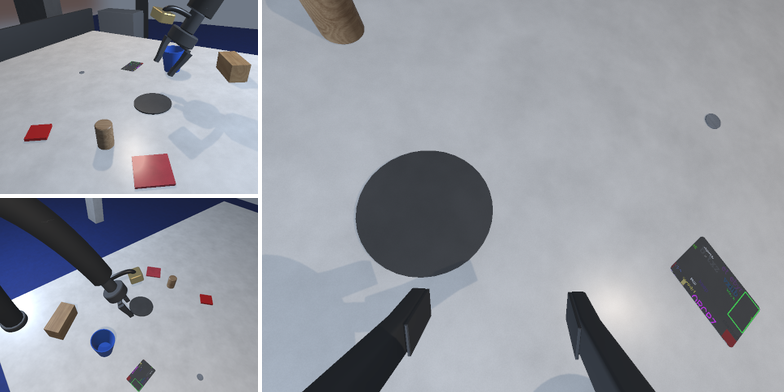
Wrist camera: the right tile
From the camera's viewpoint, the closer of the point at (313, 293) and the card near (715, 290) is the point at (313, 293).
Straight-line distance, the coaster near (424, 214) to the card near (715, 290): 27.5 centimeters.
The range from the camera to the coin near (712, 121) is 29.0 centimeters.
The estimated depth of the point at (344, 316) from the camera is 17.2 centimeters.
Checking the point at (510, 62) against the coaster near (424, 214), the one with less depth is the coaster near (424, 214).
